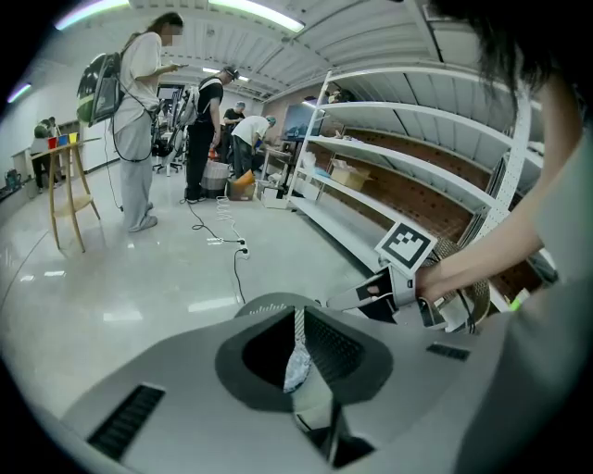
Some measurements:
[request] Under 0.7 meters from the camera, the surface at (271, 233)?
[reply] no
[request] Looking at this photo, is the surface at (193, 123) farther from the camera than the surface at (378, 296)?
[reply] yes
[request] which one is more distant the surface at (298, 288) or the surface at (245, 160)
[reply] surface at (245, 160)
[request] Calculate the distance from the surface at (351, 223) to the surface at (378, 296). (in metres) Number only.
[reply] 1.76
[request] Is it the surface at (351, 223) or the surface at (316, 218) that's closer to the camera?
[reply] surface at (316, 218)
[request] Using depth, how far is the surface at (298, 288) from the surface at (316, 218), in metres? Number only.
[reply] 0.91
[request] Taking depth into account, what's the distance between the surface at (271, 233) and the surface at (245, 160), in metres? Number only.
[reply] 1.68
